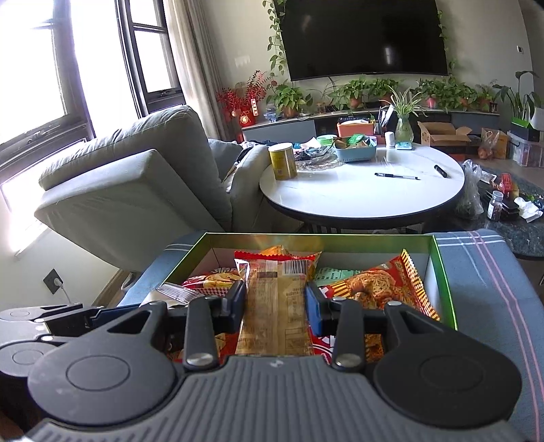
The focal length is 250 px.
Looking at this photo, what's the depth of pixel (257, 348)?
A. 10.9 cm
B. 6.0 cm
A
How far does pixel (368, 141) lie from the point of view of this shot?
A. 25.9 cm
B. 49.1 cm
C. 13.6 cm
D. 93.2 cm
D
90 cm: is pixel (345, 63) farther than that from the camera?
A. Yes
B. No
A
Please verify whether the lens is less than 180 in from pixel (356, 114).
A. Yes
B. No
A
